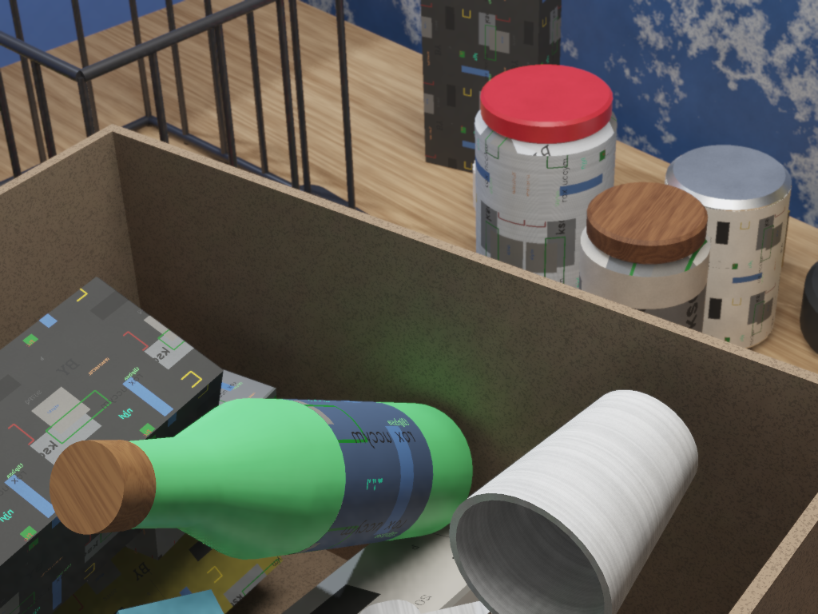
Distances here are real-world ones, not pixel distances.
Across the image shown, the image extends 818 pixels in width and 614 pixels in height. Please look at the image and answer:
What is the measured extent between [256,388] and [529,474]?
8.86 inches

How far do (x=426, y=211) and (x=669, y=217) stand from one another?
0.984 feet

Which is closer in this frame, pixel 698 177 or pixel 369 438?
pixel 369 438

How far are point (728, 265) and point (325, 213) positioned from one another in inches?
12.59

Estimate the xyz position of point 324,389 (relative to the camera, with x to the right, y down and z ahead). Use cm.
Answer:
(-4.1, 4.0, 74.8)

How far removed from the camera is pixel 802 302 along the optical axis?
37.82 inches

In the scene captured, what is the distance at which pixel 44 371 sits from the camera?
2.046ft

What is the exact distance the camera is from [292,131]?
100.3 centimetres

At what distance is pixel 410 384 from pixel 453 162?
18.23 inches

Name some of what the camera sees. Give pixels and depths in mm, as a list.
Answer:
- can [739,236]: 898 mm
- cup [589,495]: 531 mm

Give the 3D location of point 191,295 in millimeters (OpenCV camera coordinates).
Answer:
(-110, -6, 775)

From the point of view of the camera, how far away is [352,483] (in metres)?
0.586

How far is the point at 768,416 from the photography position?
589 mm

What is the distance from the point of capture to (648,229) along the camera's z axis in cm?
82.2

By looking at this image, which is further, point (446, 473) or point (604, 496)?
point (446, 473)

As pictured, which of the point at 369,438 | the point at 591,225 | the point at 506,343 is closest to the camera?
the point at 369,438

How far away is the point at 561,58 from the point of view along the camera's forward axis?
1.234 meters

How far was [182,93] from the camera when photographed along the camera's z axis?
1169 mm
